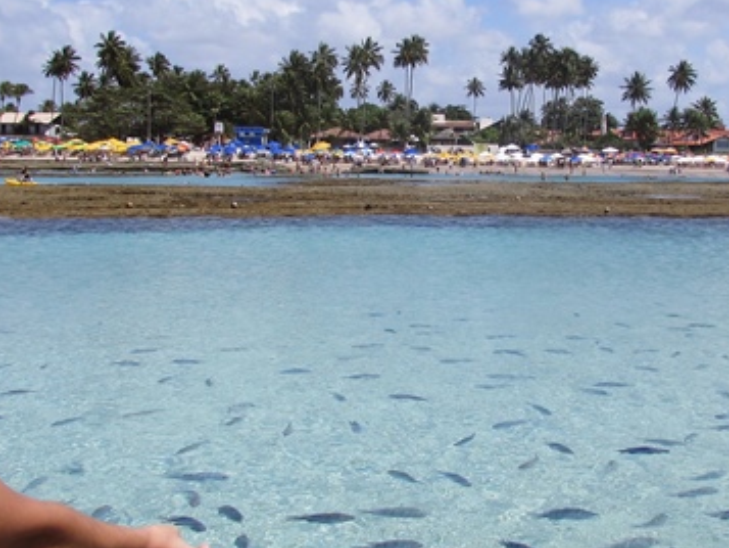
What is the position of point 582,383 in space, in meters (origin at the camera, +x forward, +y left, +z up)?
(11.82, -2.69, -1.33)

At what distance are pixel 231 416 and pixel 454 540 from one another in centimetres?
396

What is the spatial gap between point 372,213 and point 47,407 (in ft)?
91.9

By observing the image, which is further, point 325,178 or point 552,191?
point 325,178

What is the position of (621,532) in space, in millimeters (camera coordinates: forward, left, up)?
(7237, -1928, -1919)

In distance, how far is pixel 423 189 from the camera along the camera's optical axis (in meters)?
57.5

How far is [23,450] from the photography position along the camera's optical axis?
30.9 feet

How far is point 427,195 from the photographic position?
167 feet

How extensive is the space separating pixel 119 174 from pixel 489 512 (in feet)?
219

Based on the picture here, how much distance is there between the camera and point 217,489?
8342 millimetres

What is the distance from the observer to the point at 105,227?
31940 millimetres

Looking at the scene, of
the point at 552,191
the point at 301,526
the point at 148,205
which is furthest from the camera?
the point at 552,191

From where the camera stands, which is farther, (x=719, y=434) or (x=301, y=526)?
(x=719, y=434)

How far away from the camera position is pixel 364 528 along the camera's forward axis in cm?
744

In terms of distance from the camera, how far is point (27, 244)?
2735cm

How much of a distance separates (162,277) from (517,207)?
23.9m

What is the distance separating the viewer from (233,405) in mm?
10918

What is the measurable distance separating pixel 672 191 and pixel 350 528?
183 feet

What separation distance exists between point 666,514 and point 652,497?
38 centimetres

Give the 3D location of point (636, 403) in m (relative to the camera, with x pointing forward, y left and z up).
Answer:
(10.86, -3.08, -1.46)

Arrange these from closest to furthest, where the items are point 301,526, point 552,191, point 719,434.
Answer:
point 301,526 < point 719,434 < point 552,191

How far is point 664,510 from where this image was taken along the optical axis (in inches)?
302

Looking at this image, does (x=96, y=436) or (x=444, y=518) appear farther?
(x=96, y=436)
